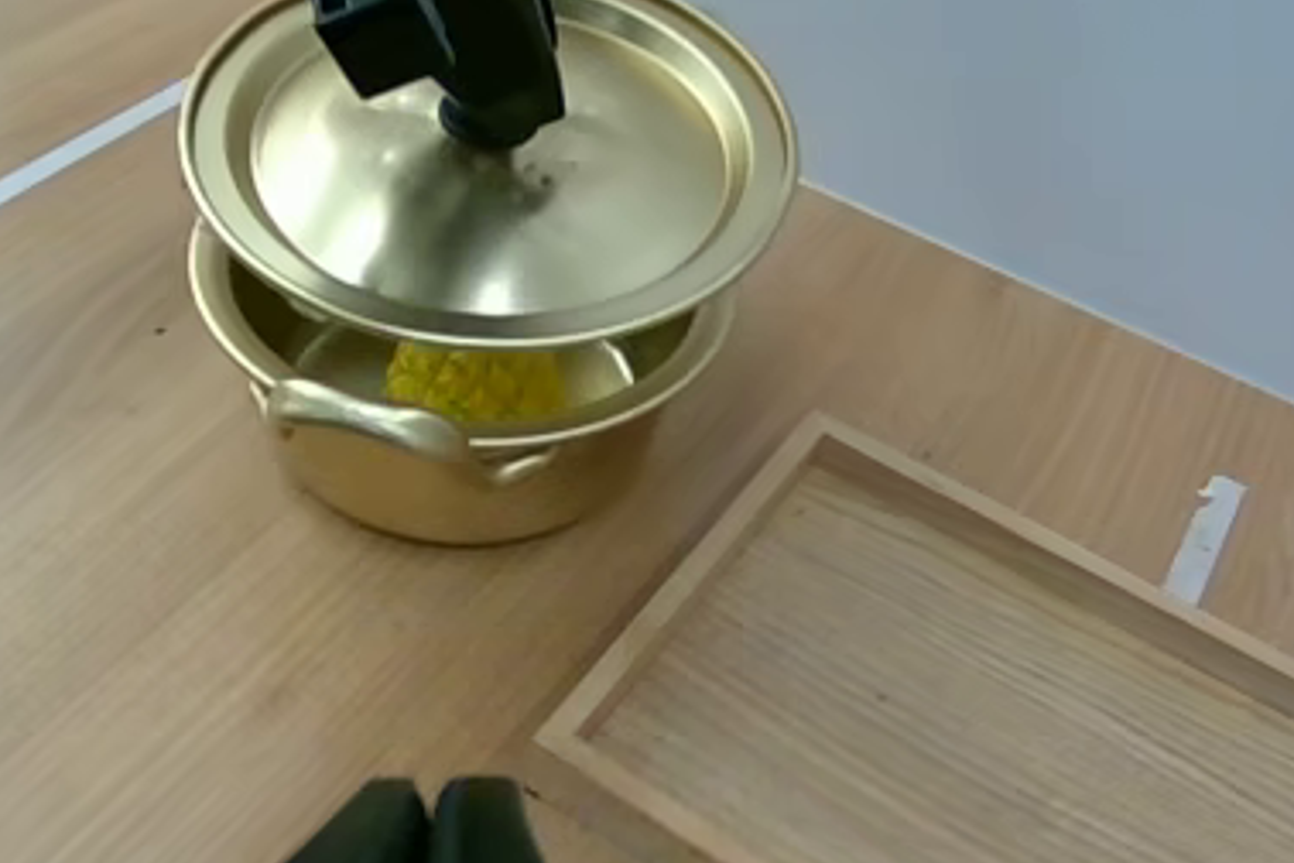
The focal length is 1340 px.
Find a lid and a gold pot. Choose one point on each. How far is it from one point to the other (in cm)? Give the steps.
Lid: pixel (597, 231), depth: about 36.4 cm
Gold pot: pixel (460, 481), depth: about 37.4 cm
Gap across the image: about 7.8 cm
Depth gap = 37.4 - 36.4 = 1.0 cm
Distance = sqrt(gap across the image^2 + depth gap^2) = sqrt(7.8^2 + 1.0^2) = 7.9 cm
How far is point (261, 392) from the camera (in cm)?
36.8
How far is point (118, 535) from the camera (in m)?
0.412
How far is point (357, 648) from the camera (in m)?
0.391
